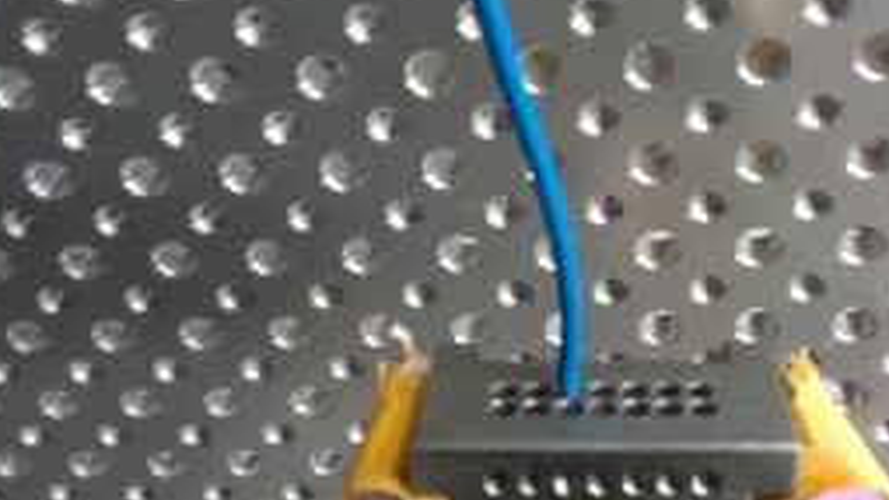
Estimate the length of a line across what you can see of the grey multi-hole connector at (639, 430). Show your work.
Physical span ~ 4.1 cm
Endpoints: (418, 430), (792, 430)
Apparent span = 792 - 418 = 374 px
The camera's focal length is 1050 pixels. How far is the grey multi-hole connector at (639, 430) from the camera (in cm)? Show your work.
Depth = focal length * physical span / apparent span = 1050 * 4.1 / 374 = 11.5 cm
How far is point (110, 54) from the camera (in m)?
0.194
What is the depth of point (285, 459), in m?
0.253
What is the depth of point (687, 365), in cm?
12.6
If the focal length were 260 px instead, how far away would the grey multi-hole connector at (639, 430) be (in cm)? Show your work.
Depth = focal length * physical span / apparent span = 260 * 4.1 / 374 = 2.9 cm
